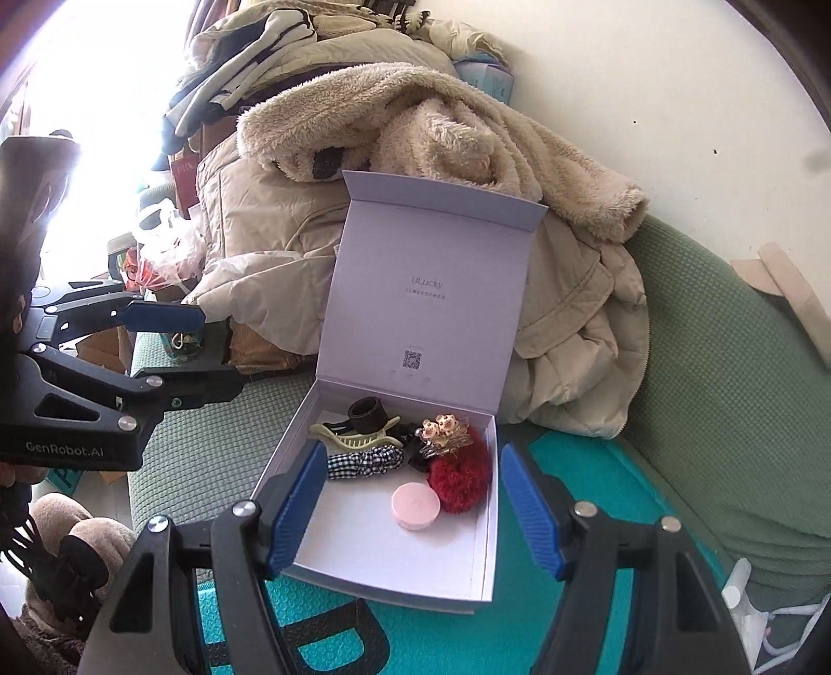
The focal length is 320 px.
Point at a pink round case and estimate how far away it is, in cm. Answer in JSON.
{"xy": [415, 503], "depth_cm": 30.1}
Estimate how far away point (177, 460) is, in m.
0.303
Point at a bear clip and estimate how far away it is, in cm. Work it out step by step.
Pixel: (441, 428)
Edges: (438, 415), (449, 453)
Span in pixels = √((449 - 438)² + (453 - 415)²) = 40 px
Real span ≈ 4.1 cm
Distance = focal length · real span / span in pixels = 320 · 4.1 / 40 = 32.8 cm
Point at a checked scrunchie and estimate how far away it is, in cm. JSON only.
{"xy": [363, 462], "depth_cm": 32.8}
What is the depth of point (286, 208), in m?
0.371
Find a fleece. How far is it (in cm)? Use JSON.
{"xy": [441, 119], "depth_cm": 27.1}
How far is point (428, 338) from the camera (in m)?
0.364
